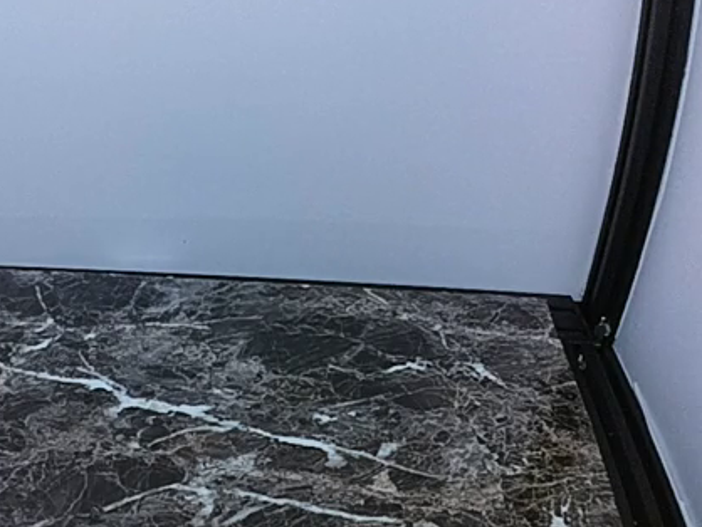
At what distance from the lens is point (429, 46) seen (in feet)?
1.29

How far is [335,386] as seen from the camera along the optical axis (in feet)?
1.13

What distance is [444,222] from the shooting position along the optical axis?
456 millimetres

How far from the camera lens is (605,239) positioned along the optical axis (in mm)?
445

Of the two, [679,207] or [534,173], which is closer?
[679,207]

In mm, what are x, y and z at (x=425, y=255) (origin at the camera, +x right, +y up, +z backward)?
(61, 6, -471)

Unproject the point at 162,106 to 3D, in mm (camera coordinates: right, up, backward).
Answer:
(-144, 123, -418)

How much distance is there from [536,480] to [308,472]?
12.2 cm

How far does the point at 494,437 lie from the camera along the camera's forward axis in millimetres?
311

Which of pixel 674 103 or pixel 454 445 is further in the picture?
pixel 674 103

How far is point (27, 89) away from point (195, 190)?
0.559ft

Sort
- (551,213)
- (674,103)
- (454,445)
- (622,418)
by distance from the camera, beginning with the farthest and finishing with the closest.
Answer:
(551,213) → (674,103) → (622,418) → (454,445)

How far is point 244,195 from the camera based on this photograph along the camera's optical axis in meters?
0.45

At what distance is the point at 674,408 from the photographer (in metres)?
0.35

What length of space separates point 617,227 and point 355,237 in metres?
0.21

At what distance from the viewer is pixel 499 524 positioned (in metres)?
0.26

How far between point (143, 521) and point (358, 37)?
33.8 centimetres

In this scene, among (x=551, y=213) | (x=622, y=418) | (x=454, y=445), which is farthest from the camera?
(x=551, y=213)

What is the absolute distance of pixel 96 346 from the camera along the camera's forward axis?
14.38 inches

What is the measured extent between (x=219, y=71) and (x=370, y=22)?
0.12 m

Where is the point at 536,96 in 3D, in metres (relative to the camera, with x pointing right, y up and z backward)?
(0.139, 0.125, -0.406)

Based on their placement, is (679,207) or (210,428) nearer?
(210,428)

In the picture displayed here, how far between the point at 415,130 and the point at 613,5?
0.593 feet
